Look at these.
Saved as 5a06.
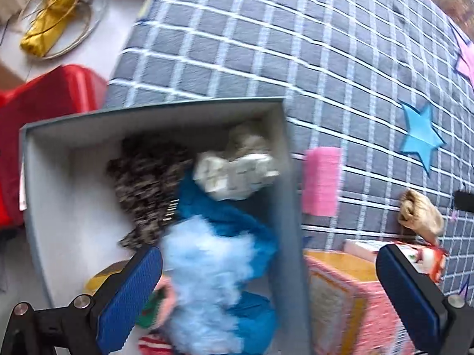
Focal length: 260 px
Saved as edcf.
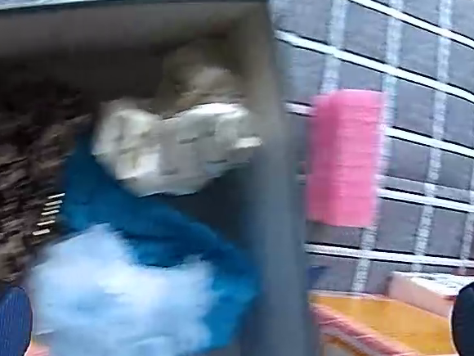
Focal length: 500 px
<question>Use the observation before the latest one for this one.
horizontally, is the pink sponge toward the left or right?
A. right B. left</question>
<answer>A</answer>
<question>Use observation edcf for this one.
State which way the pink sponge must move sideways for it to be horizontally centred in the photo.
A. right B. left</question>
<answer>B</answer>
